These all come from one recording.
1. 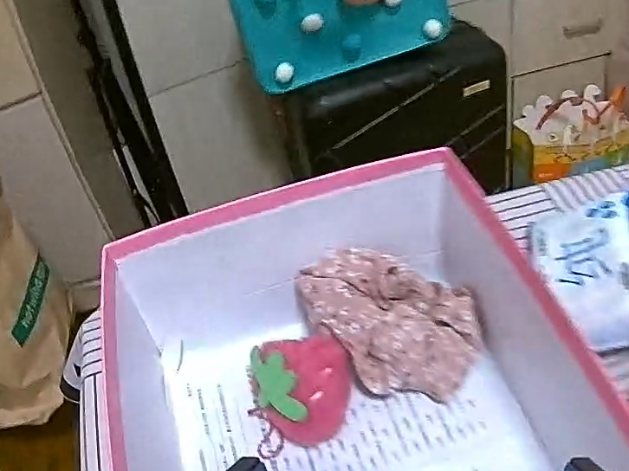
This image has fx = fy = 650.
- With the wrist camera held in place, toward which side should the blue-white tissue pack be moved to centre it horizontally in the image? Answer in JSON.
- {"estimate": "left"}
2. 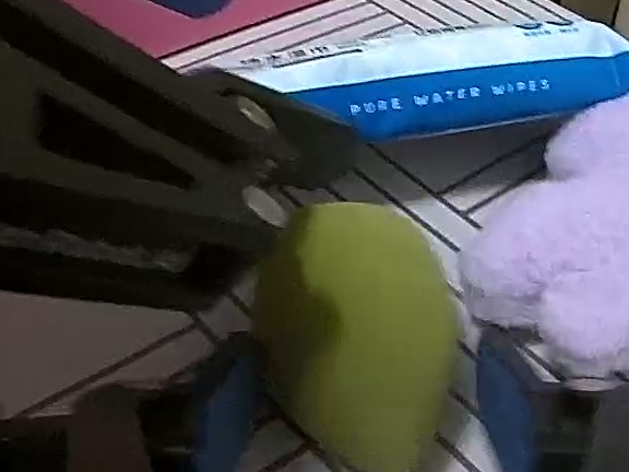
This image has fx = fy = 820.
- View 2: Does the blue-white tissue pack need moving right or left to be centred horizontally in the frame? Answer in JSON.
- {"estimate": "left"}
